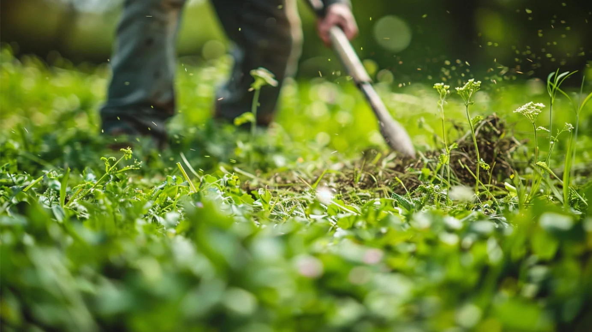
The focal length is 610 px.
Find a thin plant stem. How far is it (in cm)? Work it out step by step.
Pixel: (446, 149)
Opposite edges: (440, 102), (447, 198)
Span in pixels = √((447 - 440)² + (198 - 102)²) = 96 px
Physical span ≈ 20.5 cm
Depth = focal length × physical span / span in pixels = 610 × 20.5 / 96 = 130.3 cm
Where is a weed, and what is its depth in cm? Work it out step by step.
Pixel: (468, 101)
Opposite edges: (467, 81), (477, 196)
Span in pixels = √((477 - 467)² + (196 - 81)²) = 115 px
Physical span ≈ 23.9 cm
Depth = focal length × physical span / span in pixels = 610 × 23.9 / 115 = 126.8 cm
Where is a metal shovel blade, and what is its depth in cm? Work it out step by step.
Pixel: (388, 123)
Opposite edges: (362, 83), (412, 157)
Span in pixels = √((412 - 362)² + (157 - 83)²) = 89 px
Physical span ≈ 25.5 cm
Depth = focal length × physical span / span in pixels = 610 × 25.5 / 89 = 174.8 cm
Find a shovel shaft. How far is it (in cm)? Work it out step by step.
Pixel: (349, 55)
Opposite edges: (331, 27), (364, 82)
Span in pixels = √((364 - 331)² + (82 - 27)²) = 64 px
Physical span ≈ 20.1 cm
Depth = focal length × physical span / span in pixels = 610 × 20.1 / 64 = 191.6 cm
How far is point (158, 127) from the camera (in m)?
1.849
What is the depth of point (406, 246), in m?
1.018
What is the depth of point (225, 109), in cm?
222.2
